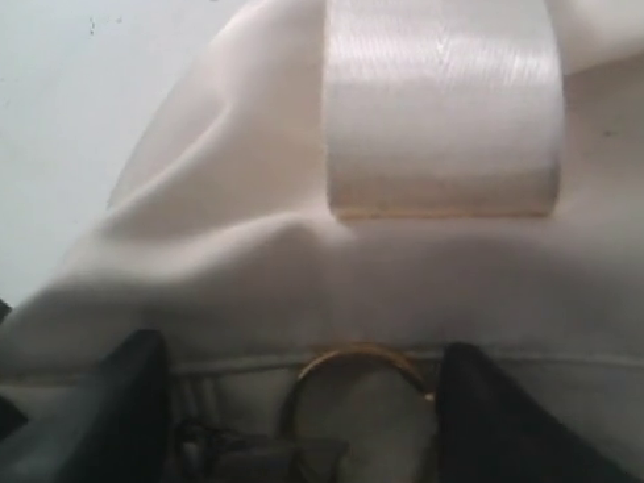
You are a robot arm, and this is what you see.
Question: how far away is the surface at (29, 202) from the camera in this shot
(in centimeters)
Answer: 30.8 cm.

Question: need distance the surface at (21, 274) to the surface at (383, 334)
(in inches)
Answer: 9.5 in.

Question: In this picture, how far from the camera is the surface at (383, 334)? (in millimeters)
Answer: 115 mm.

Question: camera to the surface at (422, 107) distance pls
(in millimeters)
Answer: 95 mm.

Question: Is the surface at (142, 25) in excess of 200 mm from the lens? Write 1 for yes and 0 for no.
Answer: 1

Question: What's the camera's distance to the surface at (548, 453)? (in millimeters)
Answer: 83 mm.

